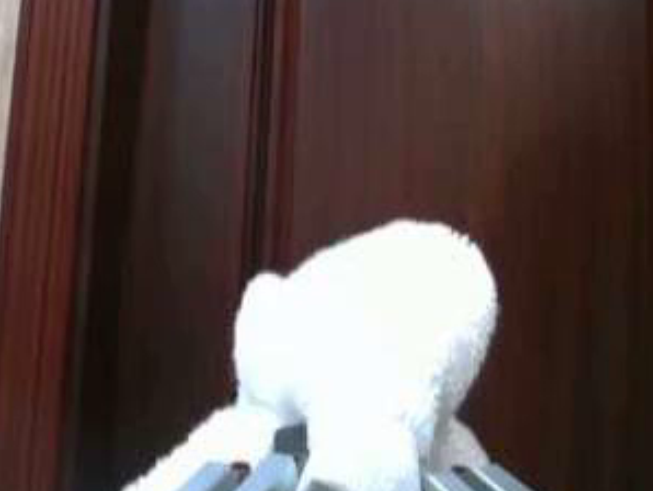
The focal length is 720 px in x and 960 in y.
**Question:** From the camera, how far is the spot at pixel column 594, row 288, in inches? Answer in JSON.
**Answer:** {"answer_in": 27}

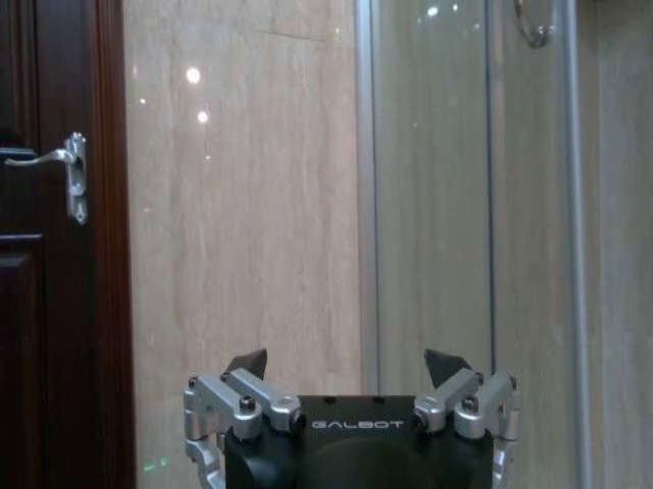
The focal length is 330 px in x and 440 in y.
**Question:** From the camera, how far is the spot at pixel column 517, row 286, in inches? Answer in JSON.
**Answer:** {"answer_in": 17}

